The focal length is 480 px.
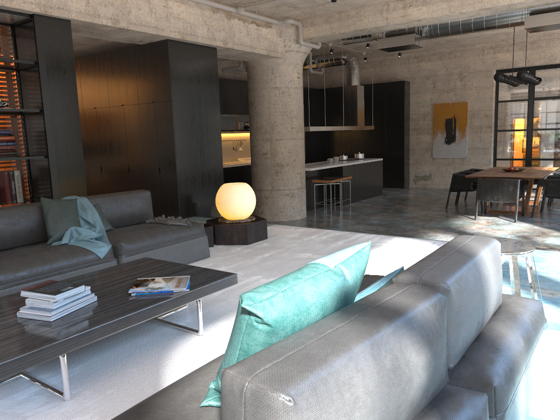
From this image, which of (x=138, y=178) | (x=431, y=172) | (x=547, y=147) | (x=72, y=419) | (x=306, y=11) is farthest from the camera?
(x=431, y=172)

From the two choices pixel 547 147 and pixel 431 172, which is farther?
pixel 431 172

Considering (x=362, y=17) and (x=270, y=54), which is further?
(x=270, y=54)

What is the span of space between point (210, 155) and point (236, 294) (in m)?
4.30

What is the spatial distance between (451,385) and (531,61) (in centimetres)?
1255

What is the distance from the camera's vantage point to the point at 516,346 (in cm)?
185

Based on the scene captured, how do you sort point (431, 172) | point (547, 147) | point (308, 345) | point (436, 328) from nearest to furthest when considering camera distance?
point (308, 345) → point (436, 328) → point (547, 147) → point (431, 172)

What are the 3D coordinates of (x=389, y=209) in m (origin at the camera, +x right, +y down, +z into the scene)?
(2.32, -0.01, 10.26)

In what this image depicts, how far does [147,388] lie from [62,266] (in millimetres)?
1654

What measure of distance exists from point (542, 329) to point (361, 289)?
830mm

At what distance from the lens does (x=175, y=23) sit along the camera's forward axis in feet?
22.0

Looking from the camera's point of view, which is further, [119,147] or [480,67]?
[480,67]

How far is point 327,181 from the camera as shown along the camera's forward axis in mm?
9826

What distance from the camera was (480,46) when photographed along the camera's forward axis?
41.3ft

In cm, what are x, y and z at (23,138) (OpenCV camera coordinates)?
(-308, -86, 582)

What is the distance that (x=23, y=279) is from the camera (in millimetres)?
3343

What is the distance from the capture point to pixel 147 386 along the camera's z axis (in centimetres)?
232

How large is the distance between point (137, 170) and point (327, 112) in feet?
28.4

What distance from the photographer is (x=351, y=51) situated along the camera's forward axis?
13.0 meters

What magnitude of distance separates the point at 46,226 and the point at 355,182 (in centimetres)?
839

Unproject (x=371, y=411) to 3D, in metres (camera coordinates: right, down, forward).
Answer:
(0.21, 0.47, 1.14)

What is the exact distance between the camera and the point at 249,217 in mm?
5586

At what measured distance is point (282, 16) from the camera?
27.4 feet
